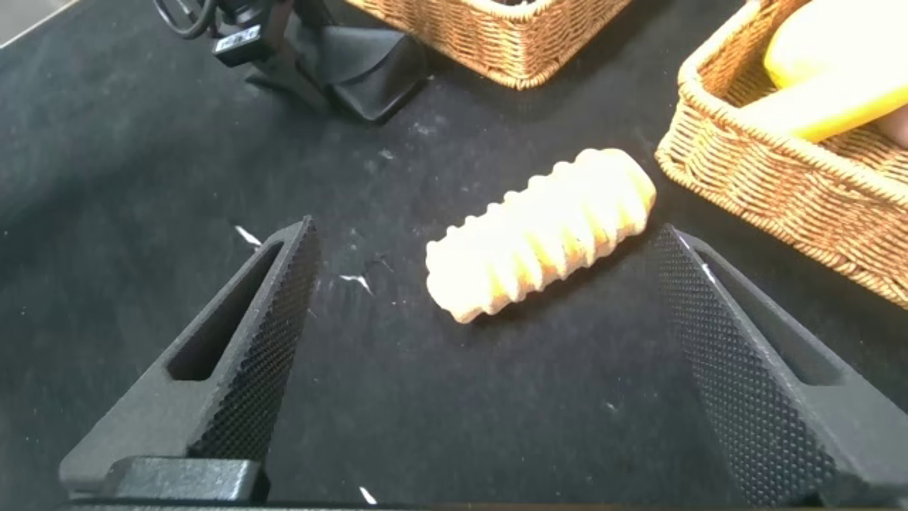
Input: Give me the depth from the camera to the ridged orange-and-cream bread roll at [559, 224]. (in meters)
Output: about 0.263 m
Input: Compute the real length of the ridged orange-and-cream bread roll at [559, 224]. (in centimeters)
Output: about 14.6 cm
